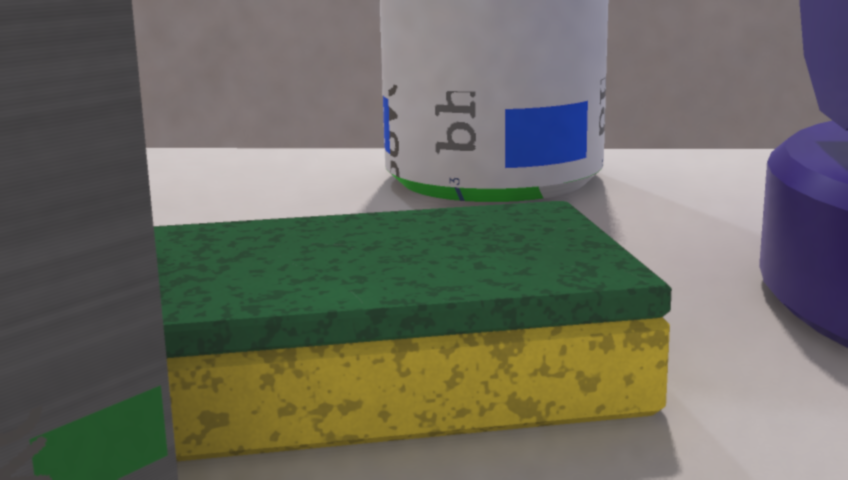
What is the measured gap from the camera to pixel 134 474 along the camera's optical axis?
151mm

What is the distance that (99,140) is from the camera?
137 millimetres

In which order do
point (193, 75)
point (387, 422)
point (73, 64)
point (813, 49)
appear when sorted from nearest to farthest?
point (73, 64) < point (387, 422) < point (813, 49) < point (193, 75)

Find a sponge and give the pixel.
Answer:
(404, 327)

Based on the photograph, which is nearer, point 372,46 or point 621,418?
point 621,418

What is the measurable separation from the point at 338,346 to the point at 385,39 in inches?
7.70

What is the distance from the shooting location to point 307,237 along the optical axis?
22.3 cm

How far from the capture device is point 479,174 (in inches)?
13.49

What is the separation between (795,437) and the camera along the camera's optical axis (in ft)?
0.613

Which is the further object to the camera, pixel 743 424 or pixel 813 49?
pixel 813 49

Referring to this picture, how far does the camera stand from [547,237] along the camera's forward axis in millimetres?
219

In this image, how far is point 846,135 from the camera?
26.9 centimetres

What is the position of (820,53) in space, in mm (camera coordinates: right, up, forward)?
(96, 45, 255)

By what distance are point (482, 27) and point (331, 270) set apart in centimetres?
15.2

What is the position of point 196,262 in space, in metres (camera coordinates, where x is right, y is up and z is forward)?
(-0.045, -0.004, 0.207)

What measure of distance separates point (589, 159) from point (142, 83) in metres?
0.540

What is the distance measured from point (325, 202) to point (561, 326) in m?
0.180

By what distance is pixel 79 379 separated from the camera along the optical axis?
0.141 m
